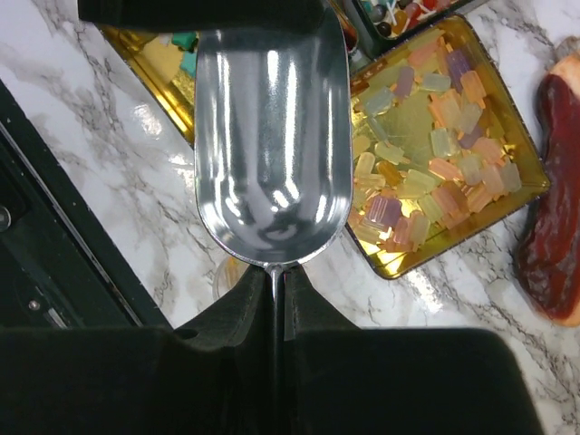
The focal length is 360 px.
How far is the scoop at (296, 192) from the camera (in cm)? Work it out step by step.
True size ~ 5.5 cm
Edge pixels: (196, 196), (350, 190)
Size in the image = sqrt((350 - 196)**2 + (196 - 190)**2) = 154 px
Depth = focal length * true size / size in the image = 360 * 5.5 / 154 = 12.9 cm
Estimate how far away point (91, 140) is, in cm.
36.4
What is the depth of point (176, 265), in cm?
37.6
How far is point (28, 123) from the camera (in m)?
0.368
